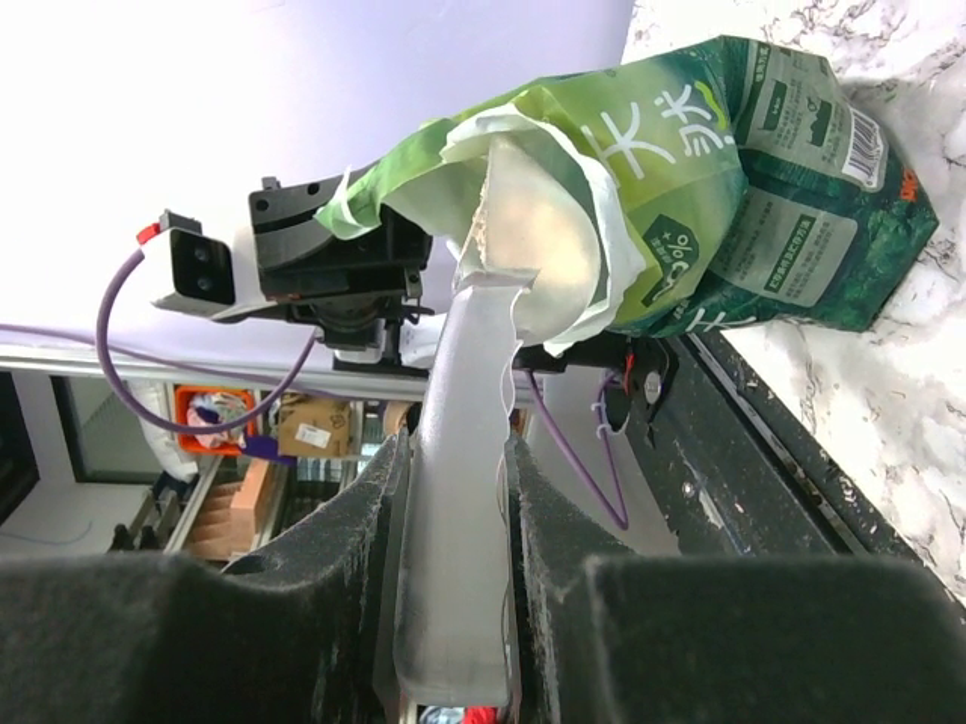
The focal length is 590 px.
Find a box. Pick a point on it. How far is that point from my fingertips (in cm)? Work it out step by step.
Where the fingertips would meet: pixel (462, 443), depth ≈ 14.9 cm
Box: pixel (313, 423), depth ≈ 252.0 cm
Forward = object depth - fingertip depth = 252.0 - 14.9 = 237.1 cm
Right of the fingertips ≈ -73.3 cm
Down from the fingertips ≈ 22.7 cm
Total distance = √(forward² + right² + down²) = √(237.1² + (-73.3)² + 22.7²) = 249.2 cm
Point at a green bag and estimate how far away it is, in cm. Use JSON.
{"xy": [770, 202], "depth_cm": 26.5}
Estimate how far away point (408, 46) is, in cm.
69.3
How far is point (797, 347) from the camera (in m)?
0.342
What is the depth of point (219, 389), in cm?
240.5
